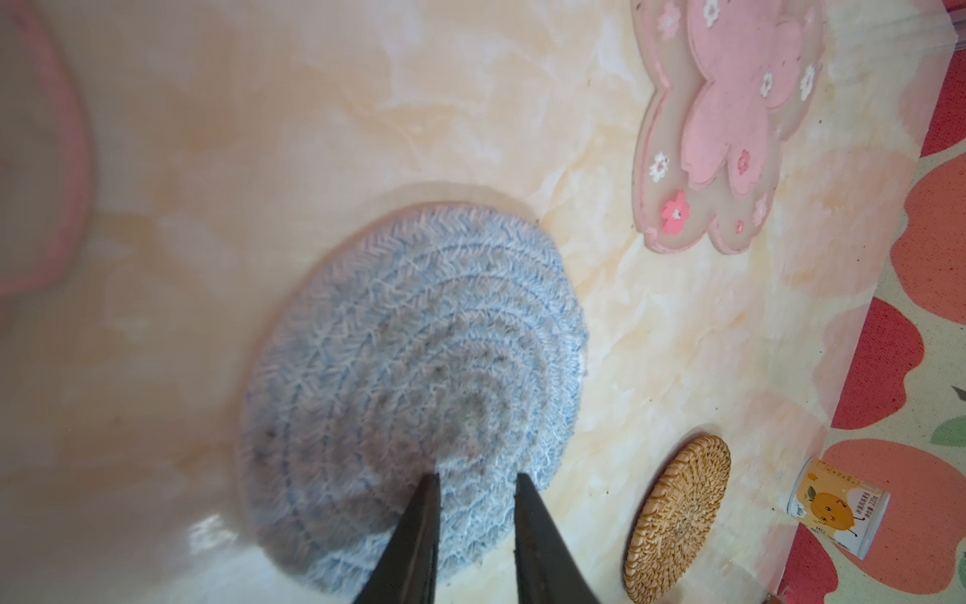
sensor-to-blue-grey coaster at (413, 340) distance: 8 cm
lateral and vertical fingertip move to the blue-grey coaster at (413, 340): left by 1 cm, up by 4 cm
